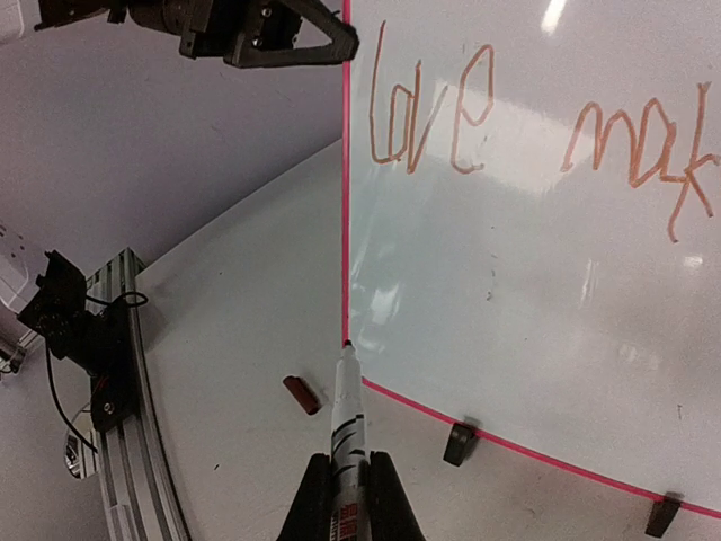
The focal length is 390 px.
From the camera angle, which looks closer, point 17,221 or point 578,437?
point 578,437

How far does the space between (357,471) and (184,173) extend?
0.56 meters

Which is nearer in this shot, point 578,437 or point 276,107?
point 578,437

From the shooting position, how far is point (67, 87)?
374mm

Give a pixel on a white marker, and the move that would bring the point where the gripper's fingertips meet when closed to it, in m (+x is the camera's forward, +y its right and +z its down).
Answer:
(346, 411), offset (0.015, -0.004, -0.010)

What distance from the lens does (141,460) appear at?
32.2 cm

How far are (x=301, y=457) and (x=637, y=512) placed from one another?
265 millimetres

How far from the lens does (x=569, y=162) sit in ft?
0.54

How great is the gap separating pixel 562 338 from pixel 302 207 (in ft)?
1.27

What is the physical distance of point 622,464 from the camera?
7.17 inches

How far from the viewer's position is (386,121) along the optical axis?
21.9 cm

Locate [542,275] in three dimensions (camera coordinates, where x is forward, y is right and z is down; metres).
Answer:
(0.191, 0.101, 0.002)

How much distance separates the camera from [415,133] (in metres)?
0.21

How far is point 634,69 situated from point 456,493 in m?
0.28

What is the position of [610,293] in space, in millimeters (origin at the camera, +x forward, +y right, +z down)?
(169, 132, 11)

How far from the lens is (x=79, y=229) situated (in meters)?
0.49

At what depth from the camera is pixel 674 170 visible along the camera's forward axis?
0.434 feet
